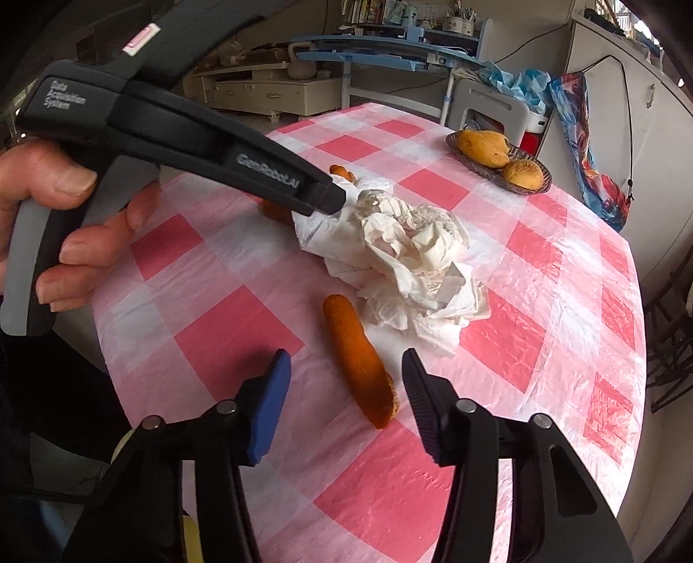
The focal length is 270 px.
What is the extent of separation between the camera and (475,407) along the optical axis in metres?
0.07

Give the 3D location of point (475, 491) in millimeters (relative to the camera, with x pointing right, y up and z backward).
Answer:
(30, -47, -43)

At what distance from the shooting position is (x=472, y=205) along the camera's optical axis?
0.22m

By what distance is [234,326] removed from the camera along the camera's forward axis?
0.14 meters

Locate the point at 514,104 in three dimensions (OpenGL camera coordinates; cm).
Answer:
(61.8, 68.7, -65.1)

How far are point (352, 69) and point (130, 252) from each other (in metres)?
1.57

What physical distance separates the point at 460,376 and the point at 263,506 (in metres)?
0.12

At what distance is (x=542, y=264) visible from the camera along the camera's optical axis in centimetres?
18.0

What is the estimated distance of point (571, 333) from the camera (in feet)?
0.46

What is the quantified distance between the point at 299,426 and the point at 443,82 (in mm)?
1460

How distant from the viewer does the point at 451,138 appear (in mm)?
284

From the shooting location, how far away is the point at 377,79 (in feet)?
3.74

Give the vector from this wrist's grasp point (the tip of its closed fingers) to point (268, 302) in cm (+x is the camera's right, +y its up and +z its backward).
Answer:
(-4.6, 3.0, -1.8)

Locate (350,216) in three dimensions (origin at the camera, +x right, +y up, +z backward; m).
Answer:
(0.002, 0.046, -0.160)

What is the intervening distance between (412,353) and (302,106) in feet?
5.06

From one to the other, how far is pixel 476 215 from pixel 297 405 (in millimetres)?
207

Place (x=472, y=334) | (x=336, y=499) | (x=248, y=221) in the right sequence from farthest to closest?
(x=248, y=221)
(x=472, y=334)
(x=336, y=499)

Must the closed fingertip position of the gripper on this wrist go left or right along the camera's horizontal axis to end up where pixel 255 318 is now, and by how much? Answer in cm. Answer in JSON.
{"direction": "left", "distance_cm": 5.1}

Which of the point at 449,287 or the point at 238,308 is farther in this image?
the point at 238,308

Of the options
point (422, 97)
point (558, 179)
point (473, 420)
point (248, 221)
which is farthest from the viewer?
point (422, 97)

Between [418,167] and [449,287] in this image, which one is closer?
[449,287]

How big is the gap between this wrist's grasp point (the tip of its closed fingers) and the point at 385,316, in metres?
0.03

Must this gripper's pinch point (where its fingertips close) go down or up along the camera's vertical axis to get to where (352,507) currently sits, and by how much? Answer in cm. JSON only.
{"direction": "down", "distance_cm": 5.6}

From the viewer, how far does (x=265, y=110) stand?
1389mm

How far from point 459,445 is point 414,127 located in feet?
1.31

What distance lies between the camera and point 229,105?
5.147ft
